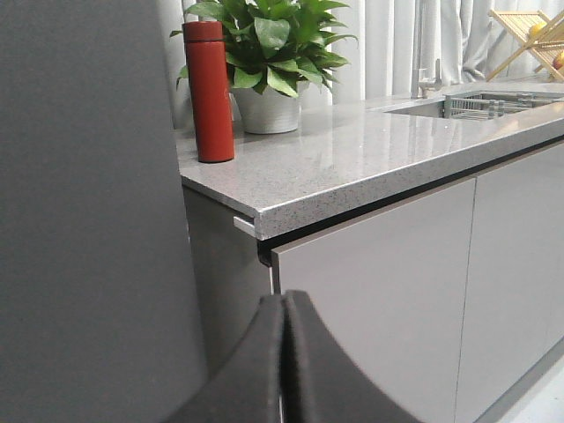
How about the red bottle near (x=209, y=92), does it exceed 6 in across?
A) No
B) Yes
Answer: A
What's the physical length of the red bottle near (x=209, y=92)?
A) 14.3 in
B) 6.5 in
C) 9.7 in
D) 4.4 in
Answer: C
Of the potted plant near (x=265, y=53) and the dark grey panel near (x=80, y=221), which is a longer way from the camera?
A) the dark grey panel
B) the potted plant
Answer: B
